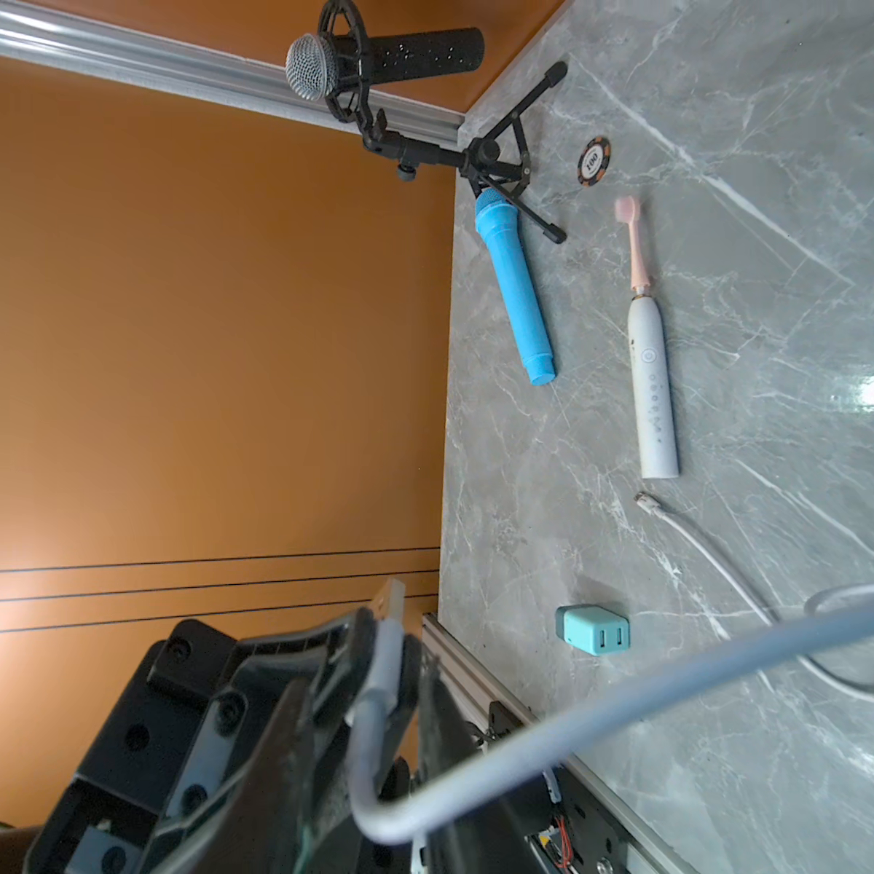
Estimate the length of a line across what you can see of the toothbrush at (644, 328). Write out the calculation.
Real size ≈ 21.5 cm
Opposite edges: (630, 196), (660, 478)
Size in the image = √((660 − 630)² + (478 − 196)²) = 284 px
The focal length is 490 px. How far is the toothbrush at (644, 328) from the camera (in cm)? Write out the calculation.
Depth = focal length × real size / size in the image = 490 × 21.5 / 284 = 37.1 cm
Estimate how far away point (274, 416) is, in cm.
72.5
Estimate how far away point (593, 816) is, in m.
0.439
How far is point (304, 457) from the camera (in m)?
0.741
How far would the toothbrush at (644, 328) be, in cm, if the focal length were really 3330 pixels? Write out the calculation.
Depth = focal length × real size / size in the image = 3330 × 21.5 / 284 = 252.1 cm
